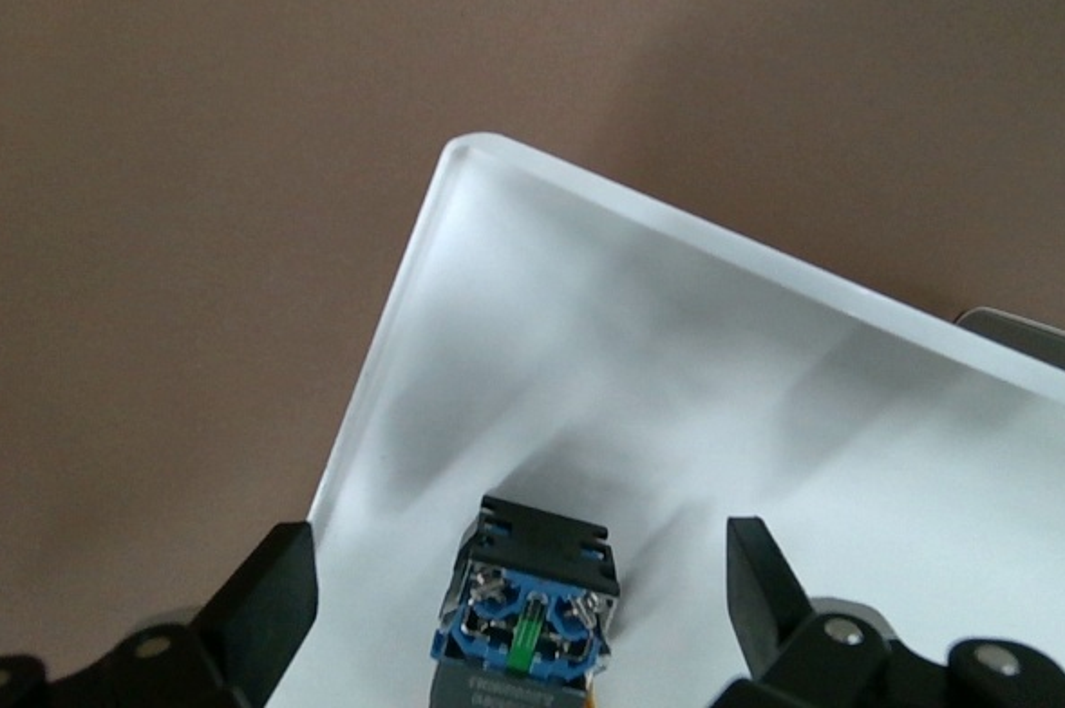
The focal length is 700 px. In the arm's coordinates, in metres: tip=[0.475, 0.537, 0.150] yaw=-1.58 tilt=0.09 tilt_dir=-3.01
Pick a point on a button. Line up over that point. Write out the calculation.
Button: at (532, 589)
Where the gripper would land: (522, 509)
Gap right in the picture ~ 0.003 m
Gap up in the picture ~ -0.009 m
Picture right, in the arm's axes = (cos(yaw), sin(yaw)) = (cos(-1.58), sin(-1.58)) = (-0.009, -1.000)
Picture up, in the arm's axes = (-sin(yaw), cos(yaw)) = (1.000, -0.009)
Move = gap right * picture right + gap up * picture up = 0.003 * (-0.009, -1.000) + (-0.009) * (1.000, -0.009) = (-0.009, -0.003) m
Target = tip + move = (0.475, 0.537) + (-0.009, -0.003) = (0.466, 0.534) m
Distance to move = sqrt((-0.009)**2 + (-0.003)**2) = 0.009 m
Lined up to begin with (within 0.02 m)? 0.009 < 0.02, so yes
